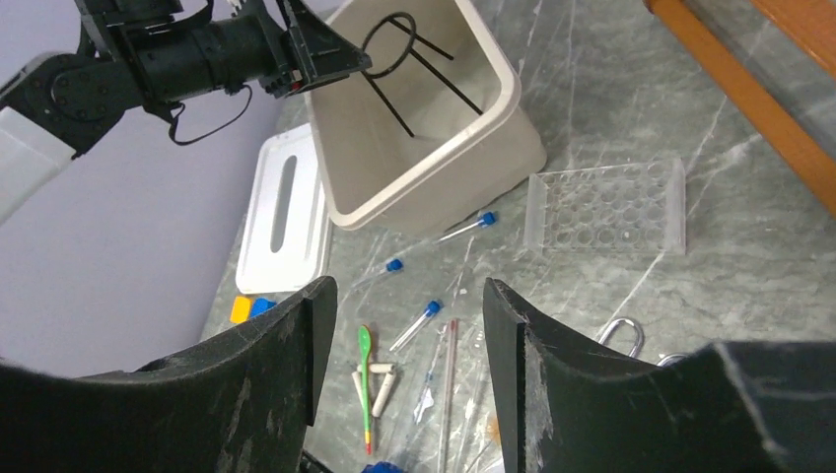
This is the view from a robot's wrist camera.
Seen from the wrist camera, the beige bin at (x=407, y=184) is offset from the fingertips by 1.1 centimetres left.
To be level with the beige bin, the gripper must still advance 18.9 centimetres.
